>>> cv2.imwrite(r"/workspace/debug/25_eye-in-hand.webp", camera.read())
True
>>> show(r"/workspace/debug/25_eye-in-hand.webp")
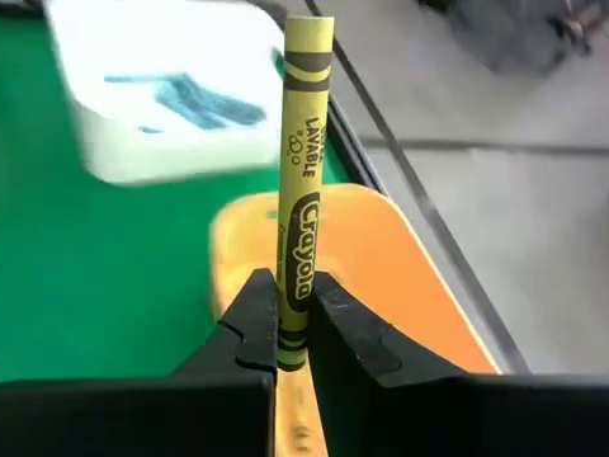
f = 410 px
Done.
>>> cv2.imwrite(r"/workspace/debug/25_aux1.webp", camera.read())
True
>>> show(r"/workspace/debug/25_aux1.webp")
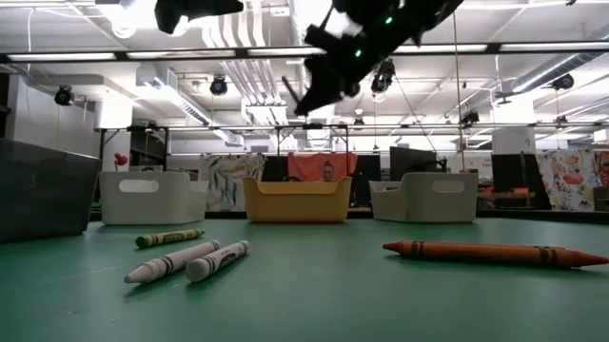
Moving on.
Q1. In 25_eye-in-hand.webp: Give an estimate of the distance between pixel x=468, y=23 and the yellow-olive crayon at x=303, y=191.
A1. 366.0 cm.

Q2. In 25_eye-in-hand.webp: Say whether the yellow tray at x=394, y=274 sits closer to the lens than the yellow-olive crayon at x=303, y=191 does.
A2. No.

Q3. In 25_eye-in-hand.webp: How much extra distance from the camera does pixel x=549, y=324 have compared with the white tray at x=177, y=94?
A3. 130.7 cm.

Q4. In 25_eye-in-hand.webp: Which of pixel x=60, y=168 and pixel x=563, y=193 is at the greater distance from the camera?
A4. Pixel x=563, y=193.

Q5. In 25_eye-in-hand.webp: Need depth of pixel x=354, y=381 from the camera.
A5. 6.9 cm.

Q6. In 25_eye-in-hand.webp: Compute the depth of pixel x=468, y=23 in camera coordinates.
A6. 317.9 cm.

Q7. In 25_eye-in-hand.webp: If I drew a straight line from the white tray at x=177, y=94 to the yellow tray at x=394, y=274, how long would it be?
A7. 25.7 cm.

